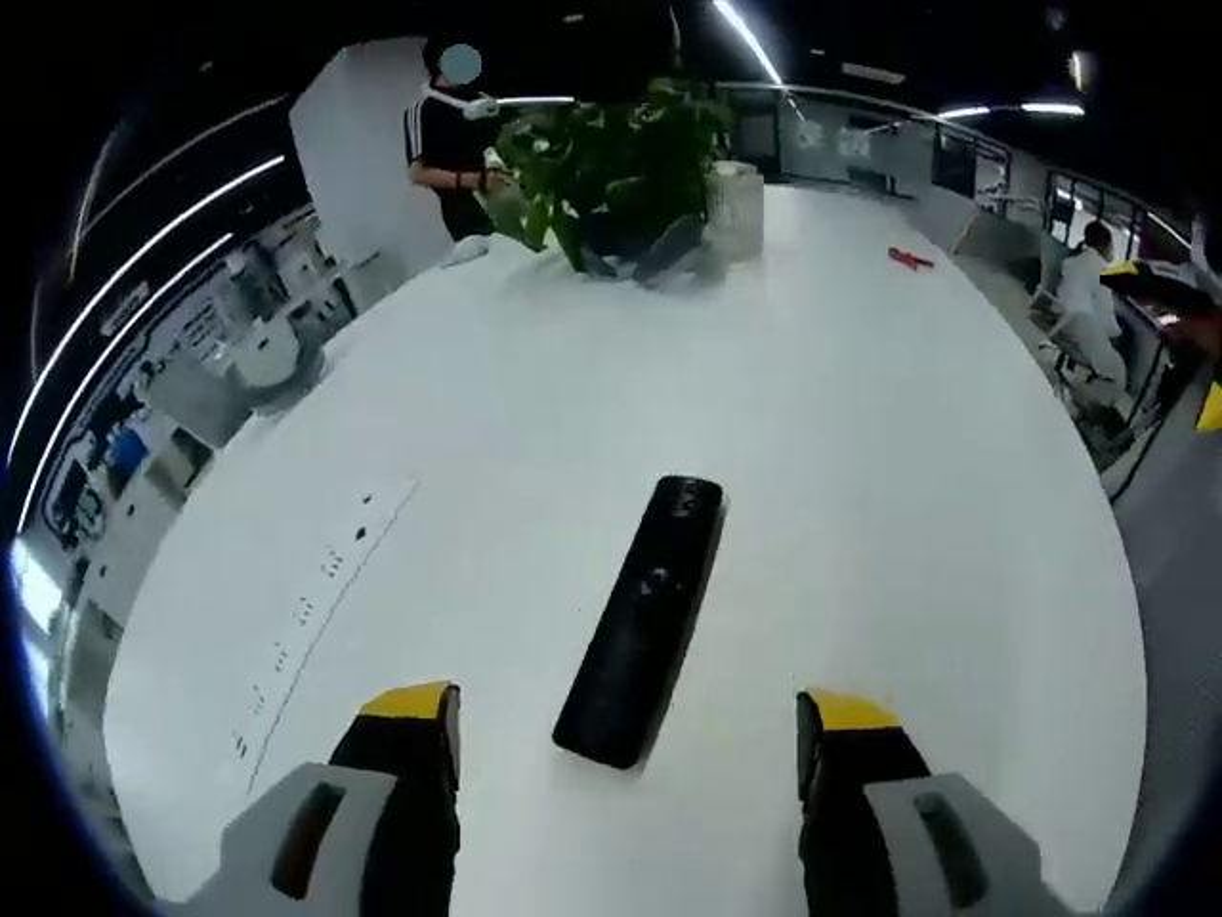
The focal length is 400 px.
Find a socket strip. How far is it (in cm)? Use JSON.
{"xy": [306, 621], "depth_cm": 21.1}
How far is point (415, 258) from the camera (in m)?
2.09
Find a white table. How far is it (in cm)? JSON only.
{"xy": [898, 497], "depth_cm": 21.7}
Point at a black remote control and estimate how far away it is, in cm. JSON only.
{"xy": [640, 650], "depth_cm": 16.8}
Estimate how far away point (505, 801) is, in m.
0.14
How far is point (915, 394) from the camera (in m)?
0.28
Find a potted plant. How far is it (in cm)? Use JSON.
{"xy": [611, 163], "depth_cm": 38.3}
